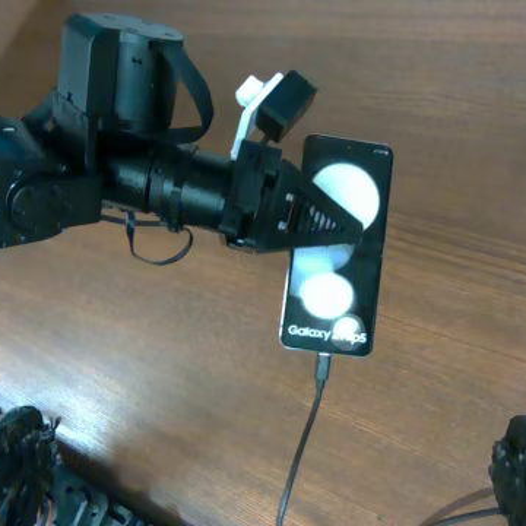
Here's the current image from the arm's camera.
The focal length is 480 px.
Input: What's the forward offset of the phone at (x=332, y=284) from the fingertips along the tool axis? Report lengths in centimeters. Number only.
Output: 24.6
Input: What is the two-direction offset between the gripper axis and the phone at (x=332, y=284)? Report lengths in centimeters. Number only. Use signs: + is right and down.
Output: 3.9, 9.2
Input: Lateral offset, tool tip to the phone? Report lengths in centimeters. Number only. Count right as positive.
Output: 3.9
